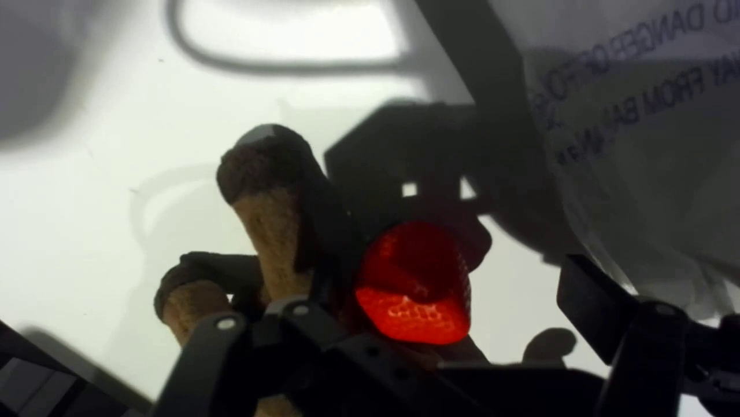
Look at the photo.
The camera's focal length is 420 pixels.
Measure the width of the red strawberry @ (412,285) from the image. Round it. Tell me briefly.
Probably around 4 cm.

